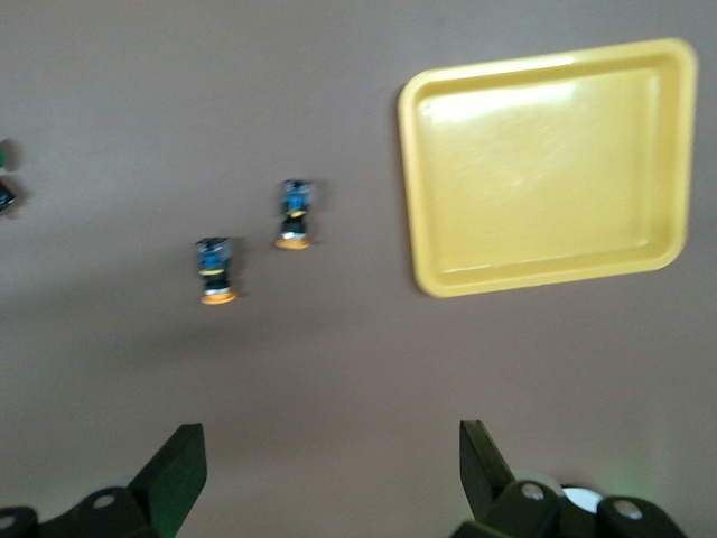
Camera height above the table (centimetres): 54
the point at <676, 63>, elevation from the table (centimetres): 2
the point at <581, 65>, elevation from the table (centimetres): 2
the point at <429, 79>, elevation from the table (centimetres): 3
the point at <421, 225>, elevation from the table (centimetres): 3
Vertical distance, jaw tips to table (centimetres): 40
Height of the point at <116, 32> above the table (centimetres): 0
